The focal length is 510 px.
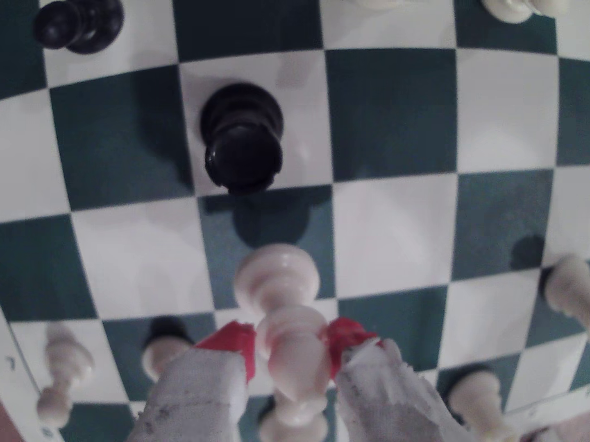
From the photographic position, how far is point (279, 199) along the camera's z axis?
0.139 metres

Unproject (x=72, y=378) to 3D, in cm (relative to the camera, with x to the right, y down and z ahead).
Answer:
(-7.3, 5.2, 14.6)

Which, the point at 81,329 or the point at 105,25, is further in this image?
the point at 81,329

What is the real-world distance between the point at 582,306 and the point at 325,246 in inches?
3.62

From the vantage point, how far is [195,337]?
15.5cm

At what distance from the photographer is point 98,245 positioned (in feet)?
0.456

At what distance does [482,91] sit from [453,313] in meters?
0.075

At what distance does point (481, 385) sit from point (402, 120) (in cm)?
10.6

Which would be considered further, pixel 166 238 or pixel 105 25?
pixel 166 238

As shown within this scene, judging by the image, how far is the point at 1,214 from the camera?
0.429ft

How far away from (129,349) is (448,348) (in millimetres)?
110

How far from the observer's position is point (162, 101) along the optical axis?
0.125 metres

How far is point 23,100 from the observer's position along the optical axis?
0.119m

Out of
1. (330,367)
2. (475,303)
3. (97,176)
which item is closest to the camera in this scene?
(330,367)

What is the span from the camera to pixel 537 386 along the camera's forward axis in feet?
0.609

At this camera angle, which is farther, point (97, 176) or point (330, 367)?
point (97, 176)

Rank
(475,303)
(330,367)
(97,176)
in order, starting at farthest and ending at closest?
(475,303) > (97,176) > (330,367)

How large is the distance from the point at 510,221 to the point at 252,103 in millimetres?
90

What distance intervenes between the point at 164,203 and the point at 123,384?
7.1cm

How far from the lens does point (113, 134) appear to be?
0.415 ft

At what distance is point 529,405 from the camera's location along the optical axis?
190 mm

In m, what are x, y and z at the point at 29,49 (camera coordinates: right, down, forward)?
(-0.072, -0.048, 0.113)

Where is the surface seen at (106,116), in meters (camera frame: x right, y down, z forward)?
(-0.050, -0.028, 0.124)
